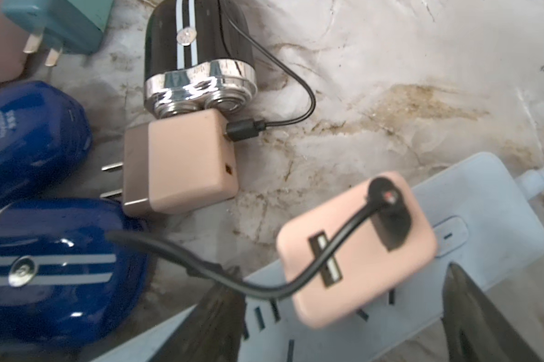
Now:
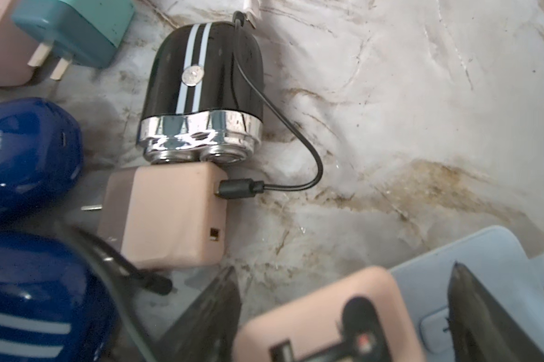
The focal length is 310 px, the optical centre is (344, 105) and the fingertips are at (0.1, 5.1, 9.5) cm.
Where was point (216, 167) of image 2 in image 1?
[220, 114]
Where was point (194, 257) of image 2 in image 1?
[216, 185]
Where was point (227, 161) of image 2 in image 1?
[229, 108]
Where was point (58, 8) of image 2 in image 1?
out of view
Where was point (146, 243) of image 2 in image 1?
[170, 182]
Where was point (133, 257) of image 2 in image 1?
[161, 195]
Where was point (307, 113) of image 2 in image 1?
[293, 62]
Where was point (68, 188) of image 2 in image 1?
[83, 158]
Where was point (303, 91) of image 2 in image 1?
[286, 45]
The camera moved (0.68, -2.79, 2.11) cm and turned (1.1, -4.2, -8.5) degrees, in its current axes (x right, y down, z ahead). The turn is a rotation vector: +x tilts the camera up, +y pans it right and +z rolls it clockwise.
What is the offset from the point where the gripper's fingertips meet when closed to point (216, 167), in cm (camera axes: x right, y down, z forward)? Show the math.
In image 1: (220, 114)
Lens distortion: small
Corrected for the turn = (220, 114) rotated by (-1.1, 4.2, 8.5) degrees = (245, 103)
Disparity in y = 103 − 167 = -64 px
Pixels from centre = 103 − 105 = -2 px
Depth = (focal length × move down − pixels from centre × move ahead) / disparity = (310 × (-2.79) − (-2) × 2.11) / (-64) = (-864.9 − (-4.22)) / (-64) = -860.68 / (-64) = 13.4 cm
Right of the camera ≈ -5.6 cm
Down from the camera ≈ 2.5 cm
From the fingertips = (right, down, depth) − fingertips = (-5.6, 2.5, 13.4) − (0.1, 5.1, 9.5) = (-5.7, -2.6, 3.9) cm
Is that point where the fingertips would close? no
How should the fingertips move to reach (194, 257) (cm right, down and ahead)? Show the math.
In image 1: (216, 185)
Lens distortion: small
Corrected for the turn = (216, 185) rotated by (-1.1, 4.2, 8.5) degrees = (231, 171)
Disparity in y = 171 − 257 = -86 px
Pixels from centre = 171 − 105 = 66 px
Depth = (focal length × move down − pixels from centre × move ahead) / disparity = (310 × (-2.79) − 66 × 2.11) / (-86) = (-864.9 − 139.26) / (-86) = -1004.16 / (-86) = 11.7 cm
Right of the camera ≈ -5.6 cm
Down from the camera ≈ 5.3 cm
From the fingertips = (right, down, depth) − fingertips = (-5.6, 5.3, 11.7) − (0.1, 5.1, 9.5) = (-5.7, 0.2, 2.2) cm
Is that point where the fingertips would close? no
